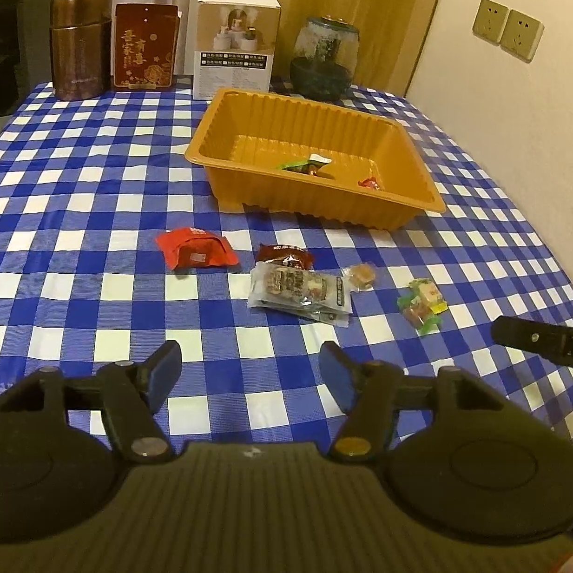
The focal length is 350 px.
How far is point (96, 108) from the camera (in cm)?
50.0
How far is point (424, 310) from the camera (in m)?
0.295
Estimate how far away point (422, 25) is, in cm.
61.0
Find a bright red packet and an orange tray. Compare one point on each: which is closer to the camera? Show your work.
Bright red packet: at (187, 246), depth ≈ 29.5 cm
Orange tray: at (246, 133), depth ≈ 48.4 cm
Comparison: 29.5 < 48.4
Answer: bright red packet
